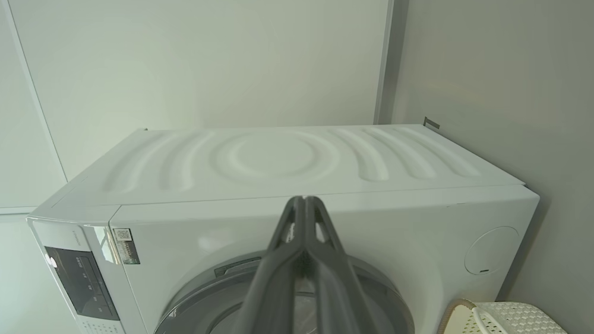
Question: Checking: how far is pixel (280, 92) from my camera right now? (Unit: cm) Just the number.
Answer: 100.2

Question: Looking at this photo, what's the depth of pixel (245, 54)? (Unit: cm) Just the number.
Answer: 94.7

Question: which one closer to camera, pixel (524, 117) or pixel (281, 90)?
Answer: pixel (524, 117)

Question: What is the depth value of pixel (527, 216)? (Unit: cm) Just the number.
Answer: 49.2

